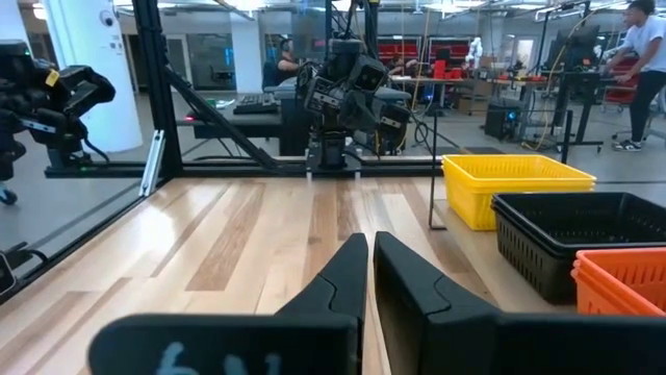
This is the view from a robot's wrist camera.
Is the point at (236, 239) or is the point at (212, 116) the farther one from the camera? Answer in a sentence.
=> Ranking the point at (236, 239) and the point at (212, 116) by depth, the farther comes out as the point at (212, 116).
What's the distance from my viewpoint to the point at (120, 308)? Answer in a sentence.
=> From the lens, the point at (120, 308) is about 0.371 m away.
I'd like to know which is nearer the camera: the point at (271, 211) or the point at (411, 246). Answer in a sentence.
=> In the comparison between the point at (271, 211) and the point at (411, 246), the closer to the camera is the point at (411, 246).
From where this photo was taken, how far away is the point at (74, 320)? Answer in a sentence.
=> Relative to the camera, the point at (74, 320) sits at a depth of 0.353 m.
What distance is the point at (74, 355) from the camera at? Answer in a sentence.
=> In this image, the depth of the point at (74, 355) is roughly 0.308 m.
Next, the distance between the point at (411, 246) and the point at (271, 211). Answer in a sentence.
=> Between the point at (411, 246) and the point at (271, 211), the distance is 0.259 m.
